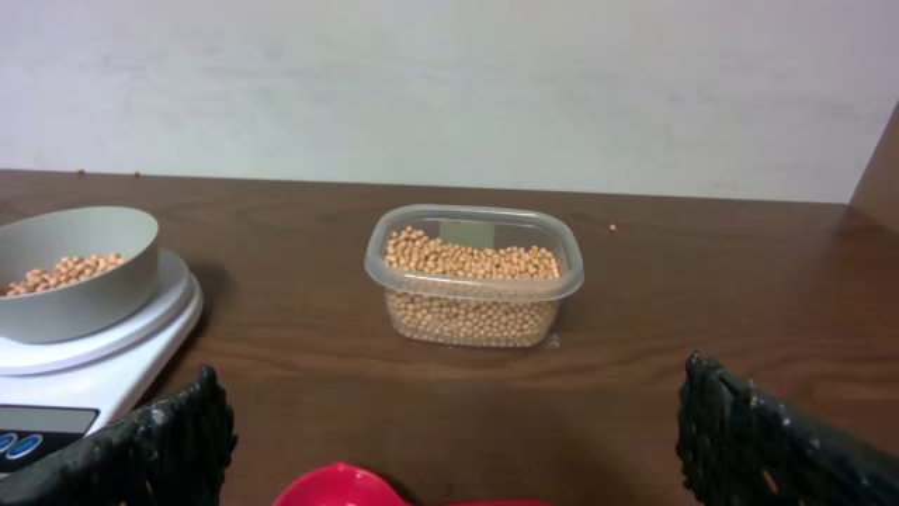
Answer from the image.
What's the horizontal offset of the bowl seen at (54, 315) from the tool tip in this view?

0.235 m to the left

What's the horizontal offset of the scale seen at (76, 381) from the tool tip in this view?

0.233 m to the left

What's the horizontal offset of the red scoop seen at (339, 485) from the tool tip in this view?

0.053 m to the left

What is the forward (approach-axis) distance from the jaw tips to the bowl seen at (54, 315)?

0.156 m

Distance the end effector must still advance to draw level with the scale seen at (76, 381)?

0.151 m

By how much should the gripper move forward to bring its tips level with the red scoop seen at (339, 485)?

0.084 m

